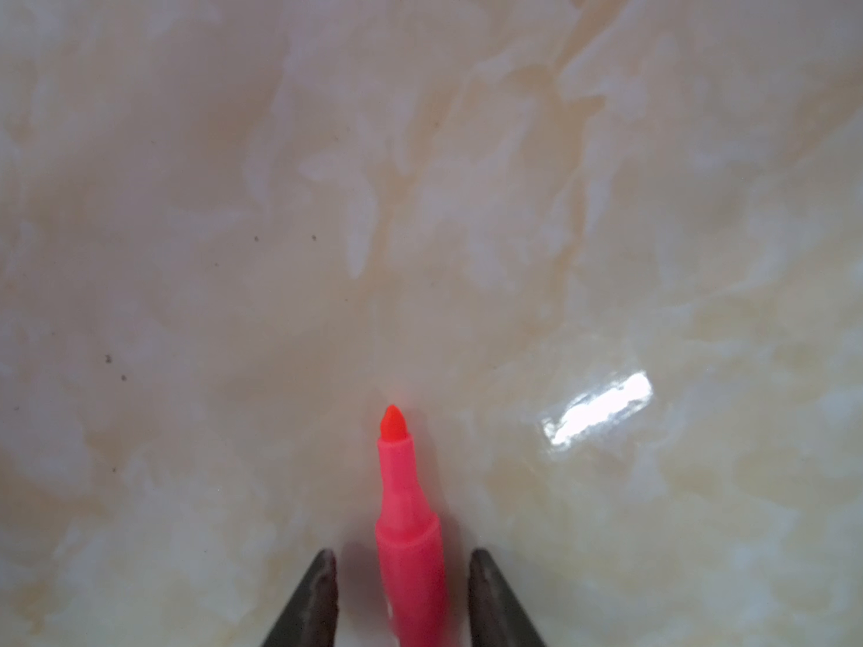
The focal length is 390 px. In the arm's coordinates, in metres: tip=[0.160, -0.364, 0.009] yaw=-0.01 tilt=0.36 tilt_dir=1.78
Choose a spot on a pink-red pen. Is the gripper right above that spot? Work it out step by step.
Pink-red pen: pixel (399, 486)
Going straight down, the gripper lands at: (401, 570)
Offset right in the picture ≈ 0.000 m
Offset up in the picture ≈ 0.022 m
Picture right, in the arm's axes = (cos(yaw), sin(yaw)) = (cos(-0.01), sin(-0.01)) = (1.000, -0.010)
Picture up, in the arm's axes = (-sin(yaw), cos(yaw)) = (0.010, 1.000)
Move = offset right × picture right + offset up × picture up = 0.000 × (1.000, -0.010) + 0.022 × (0.010, 1.000) = (0.000, 0.022) m
New position = tip + move = (0.160, -0.364) + (0.000, 0.022) = (0.160, -0.342) m
Length of the move = √(0.000² + 0.022²) = 0.022 m
Lined up (within 0.02 m)? 0.022 ≥ 0.02, so no
